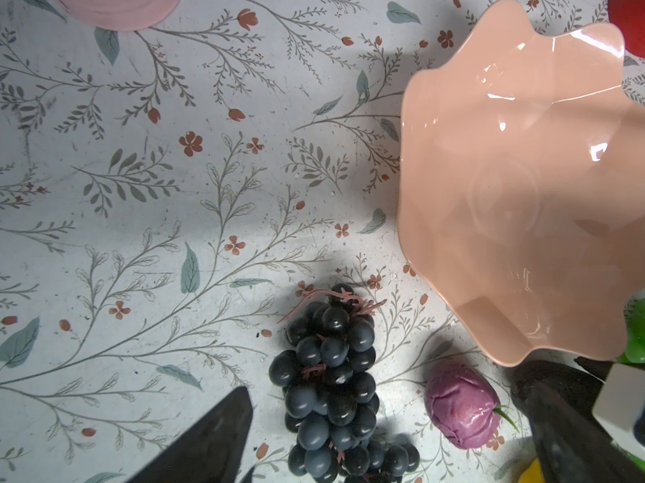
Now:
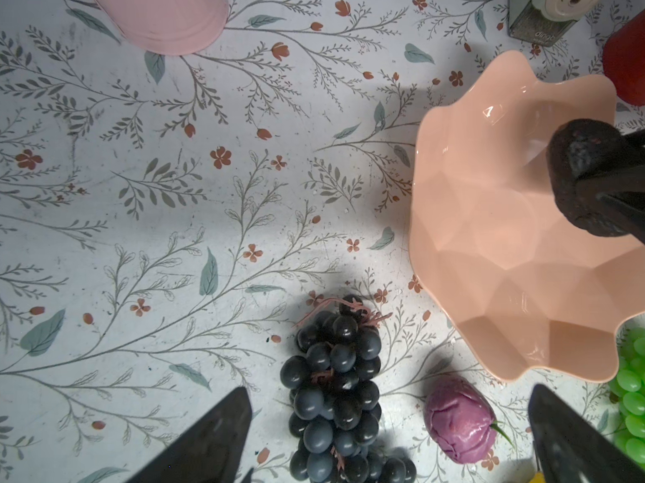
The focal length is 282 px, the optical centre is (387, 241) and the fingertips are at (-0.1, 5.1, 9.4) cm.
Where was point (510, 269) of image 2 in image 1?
[511, 245]
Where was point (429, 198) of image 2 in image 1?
[420, 175]
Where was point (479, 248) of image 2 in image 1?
[478, 224]
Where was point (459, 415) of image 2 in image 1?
[460, 401]
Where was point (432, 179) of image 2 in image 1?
[423, 153]
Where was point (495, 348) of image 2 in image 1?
[495, 331]
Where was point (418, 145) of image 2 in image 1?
[404, 117]
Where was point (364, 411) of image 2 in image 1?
[359, 404]
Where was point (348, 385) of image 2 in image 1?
[342, 379]
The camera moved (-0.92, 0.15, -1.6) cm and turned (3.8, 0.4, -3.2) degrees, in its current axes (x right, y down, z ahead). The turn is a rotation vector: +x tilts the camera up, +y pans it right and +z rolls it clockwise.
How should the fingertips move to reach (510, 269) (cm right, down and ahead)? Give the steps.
Same point in image 1: (511, 245)
Lens distortion: small
Without the rotation = (511, 245) rotated by (-3.8, -0.4, 3.2) degrees = (508, 271)
Shift in x = 508 − 510 = -2 px, too small to triangulate
Estimated depth ≈ 27.9 cm
Right of the camera ≈ 12.2 cm
Down from the camera ≈ 2.6 cm
From the fingertips = (right, down, depth) − fingertips = (12.2, 2.6, 27.9) − (-0.1, 5.1, 9.4) = (12.3, -2.5, 18.5) cm
Is that point where the fingertips would close? no
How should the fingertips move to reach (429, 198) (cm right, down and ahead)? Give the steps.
Same point in image 1: (420, 175)
Lens distortion: small
Without the rotation = (420, 175) rotated by (-3.8, -0.4, 3.2) degrees = (421, 196)
Shift in x = 421 − 429 = -8 px, too small to triangulate
Estimated depth ≈ 22.8 cm
Right of the camera ≈ 3.4 cm
Down from the camera ≈ -3.2 cm
From the fingertips = (right, down, depth) − fingertips = (3.4, -3.2, 22.8) − (-0.1, 5.1, 9.4) = (3.5, -8.3, 13.4) cm
Is that point where the fingertips would close? no
